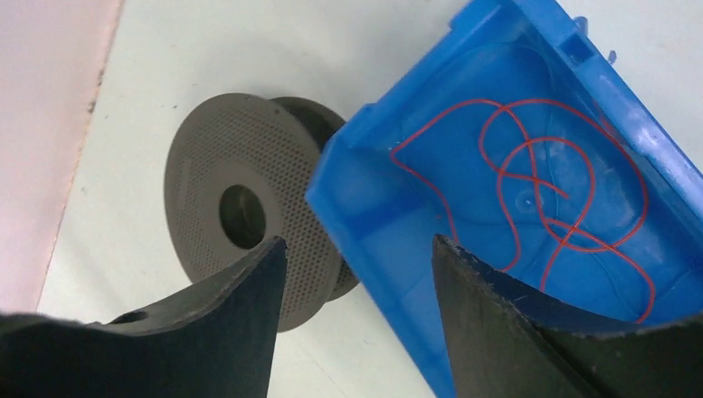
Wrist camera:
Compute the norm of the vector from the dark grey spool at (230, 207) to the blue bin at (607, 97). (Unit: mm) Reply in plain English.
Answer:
In the real scene, the dark grey spool at (230, 207) and the blue bin at (607, 97) are separated by 287 millimeters, point to point.
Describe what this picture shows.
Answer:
Two black gripper fingers reach in from the bottom over a white surface, where a dark grey spool lies against a blue plastic bin holding a loosely looped red cord.
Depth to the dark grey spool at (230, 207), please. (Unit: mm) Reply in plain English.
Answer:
Measured from the camera, the dark grey spool at (230, 207) is 344 millimeters away.
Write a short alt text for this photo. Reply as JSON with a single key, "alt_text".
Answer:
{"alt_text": "A dark grey spool beside a blue plastic bin with a red cord in it, seen past two black gripper fingers"}
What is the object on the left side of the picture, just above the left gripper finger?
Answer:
A dark grey spool
